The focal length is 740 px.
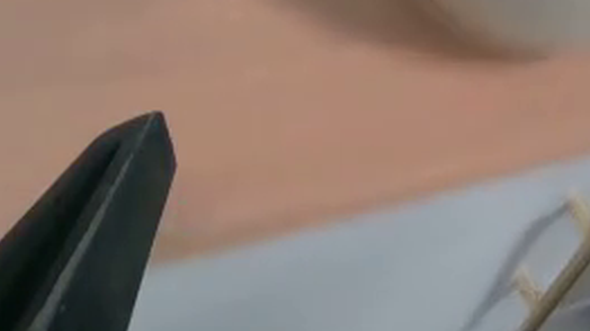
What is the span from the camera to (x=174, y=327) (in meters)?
0.31

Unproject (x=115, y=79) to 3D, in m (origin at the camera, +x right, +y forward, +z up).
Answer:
(-0.054, 0.233, 0.026)

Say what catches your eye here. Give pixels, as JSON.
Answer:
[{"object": "gold handle", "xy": [570, 273]}]

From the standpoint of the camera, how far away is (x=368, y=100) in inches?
9.37

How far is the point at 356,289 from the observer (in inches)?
13.61

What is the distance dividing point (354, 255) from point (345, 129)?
0.315ft

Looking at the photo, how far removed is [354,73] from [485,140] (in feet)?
0.16

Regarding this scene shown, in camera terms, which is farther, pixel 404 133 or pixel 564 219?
pixel 564 219

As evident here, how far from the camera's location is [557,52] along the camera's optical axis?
258mm

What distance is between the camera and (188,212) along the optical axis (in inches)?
8.11

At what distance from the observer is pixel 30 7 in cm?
25.1

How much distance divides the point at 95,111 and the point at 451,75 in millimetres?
117

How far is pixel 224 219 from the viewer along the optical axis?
0.673ft

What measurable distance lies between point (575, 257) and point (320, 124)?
227 mm

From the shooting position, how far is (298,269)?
0.989 ft

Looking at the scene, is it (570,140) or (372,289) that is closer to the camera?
(570,140)

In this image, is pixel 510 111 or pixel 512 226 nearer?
pixel 510 111

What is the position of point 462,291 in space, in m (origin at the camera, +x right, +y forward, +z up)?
(0.096, 0.412, -0.072)
